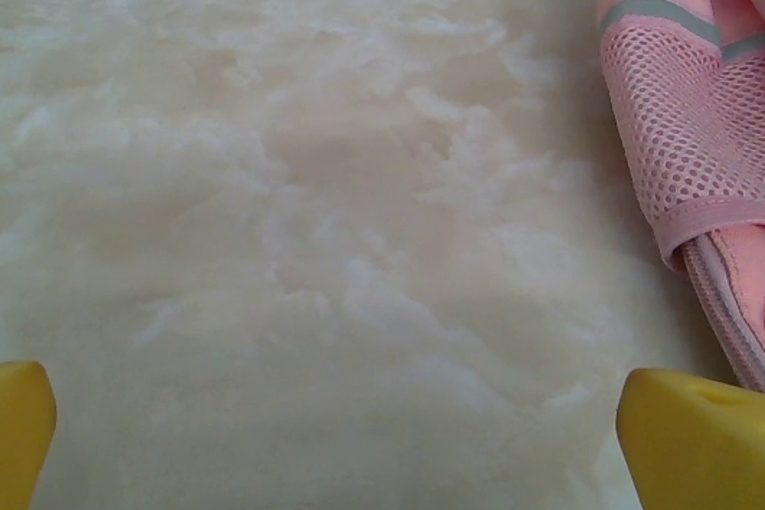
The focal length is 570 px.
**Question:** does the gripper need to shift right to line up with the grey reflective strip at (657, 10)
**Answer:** yes

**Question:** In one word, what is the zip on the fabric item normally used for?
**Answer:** Fastening

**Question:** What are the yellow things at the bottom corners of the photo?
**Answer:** Gripper fingers

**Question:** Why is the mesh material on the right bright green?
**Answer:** The mesh material on the right is pink, not bright green.

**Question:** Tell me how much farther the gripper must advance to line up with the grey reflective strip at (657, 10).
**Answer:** 14.2 centimetres.

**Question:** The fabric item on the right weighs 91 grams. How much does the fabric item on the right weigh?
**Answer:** The fabric item on the right weighs 91 grams.

